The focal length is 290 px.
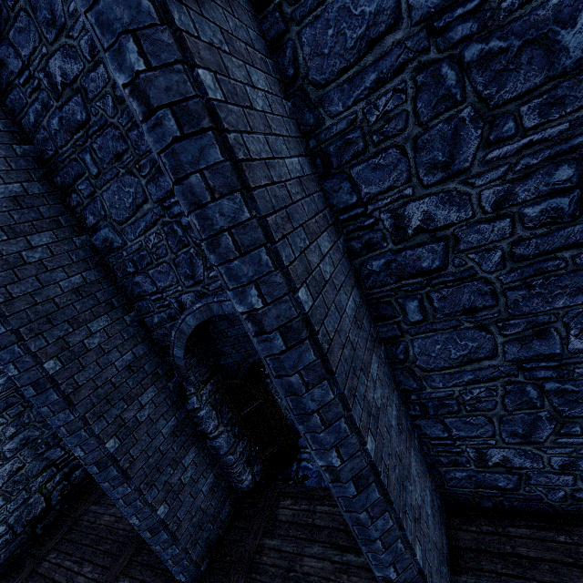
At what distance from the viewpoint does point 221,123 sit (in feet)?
5.86

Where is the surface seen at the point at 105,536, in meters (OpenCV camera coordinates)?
(-4.44, 5.85, 6.94)

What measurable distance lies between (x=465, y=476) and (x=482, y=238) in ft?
11.7

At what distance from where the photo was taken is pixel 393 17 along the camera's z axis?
249 centimetres

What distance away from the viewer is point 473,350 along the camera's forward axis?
11.3ft

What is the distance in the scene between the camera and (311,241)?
2555mm

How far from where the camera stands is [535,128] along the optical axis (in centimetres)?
247

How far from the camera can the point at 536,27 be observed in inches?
87.7

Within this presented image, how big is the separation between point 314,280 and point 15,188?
4.80 metres

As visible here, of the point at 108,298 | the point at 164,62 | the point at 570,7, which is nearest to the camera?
the point at 164,62

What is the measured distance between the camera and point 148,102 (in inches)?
65.1

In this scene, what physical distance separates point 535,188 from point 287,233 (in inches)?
91.5

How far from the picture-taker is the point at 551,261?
2.82 meters

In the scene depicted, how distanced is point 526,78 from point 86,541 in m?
11.4

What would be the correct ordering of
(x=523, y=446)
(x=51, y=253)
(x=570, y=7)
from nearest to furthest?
(x=570, y=7)
(x=523, y=446)
(x=51, y=253)

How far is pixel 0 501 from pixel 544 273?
12358 mm

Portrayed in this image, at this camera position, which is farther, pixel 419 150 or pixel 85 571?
pixel 85 571

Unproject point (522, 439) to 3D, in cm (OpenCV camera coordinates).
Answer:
(293, 188, 370)

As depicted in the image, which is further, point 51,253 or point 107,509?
point 107,509

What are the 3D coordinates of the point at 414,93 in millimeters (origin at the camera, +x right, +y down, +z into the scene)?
(1113, -1800, 2648)

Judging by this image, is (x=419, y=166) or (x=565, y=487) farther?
(x=565, y=487)

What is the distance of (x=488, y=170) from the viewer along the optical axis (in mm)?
2693

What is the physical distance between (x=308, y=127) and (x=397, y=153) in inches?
37.9
